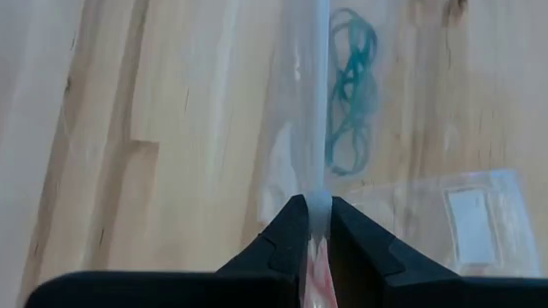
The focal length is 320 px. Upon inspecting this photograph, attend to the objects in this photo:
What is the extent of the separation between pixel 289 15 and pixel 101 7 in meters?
0.158

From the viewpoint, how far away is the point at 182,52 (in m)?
0.256

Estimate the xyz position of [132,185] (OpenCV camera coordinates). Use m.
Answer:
(-0.105, 0.023, 0.242)

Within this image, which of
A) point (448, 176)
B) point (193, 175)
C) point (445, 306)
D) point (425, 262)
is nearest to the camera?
point (445, 306)

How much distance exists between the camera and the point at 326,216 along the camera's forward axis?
95 mm

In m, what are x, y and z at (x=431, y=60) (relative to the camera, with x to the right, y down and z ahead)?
(0.114, -0.068, 0.229)

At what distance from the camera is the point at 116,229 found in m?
0.238

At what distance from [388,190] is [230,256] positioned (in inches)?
4.65

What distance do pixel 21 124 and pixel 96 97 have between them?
2.60 inches

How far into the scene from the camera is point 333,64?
0.781 ft

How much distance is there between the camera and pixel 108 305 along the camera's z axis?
36mm

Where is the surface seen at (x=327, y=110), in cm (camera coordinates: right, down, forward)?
(3.9, -3.1, 23.3)

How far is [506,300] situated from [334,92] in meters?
0.211

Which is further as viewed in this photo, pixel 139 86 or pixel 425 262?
pixel 139 86

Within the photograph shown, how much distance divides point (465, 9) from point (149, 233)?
0.284m

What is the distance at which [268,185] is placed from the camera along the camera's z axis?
0.229m

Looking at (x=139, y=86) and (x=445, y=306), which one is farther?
(x=139, y=86)

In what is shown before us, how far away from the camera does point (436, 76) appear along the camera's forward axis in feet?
0.743

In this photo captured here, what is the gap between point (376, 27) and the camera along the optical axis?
239 mm

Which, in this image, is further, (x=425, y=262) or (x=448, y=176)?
(x=448, y=176)

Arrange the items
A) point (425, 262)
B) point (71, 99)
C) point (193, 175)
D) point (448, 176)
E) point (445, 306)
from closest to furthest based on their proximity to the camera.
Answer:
point (445, 306)
point (425, 262)
point (448, 176)
point (193, 175)
point (71, 99)

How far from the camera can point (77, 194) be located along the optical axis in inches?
9.73

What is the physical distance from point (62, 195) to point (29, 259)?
0.052 m
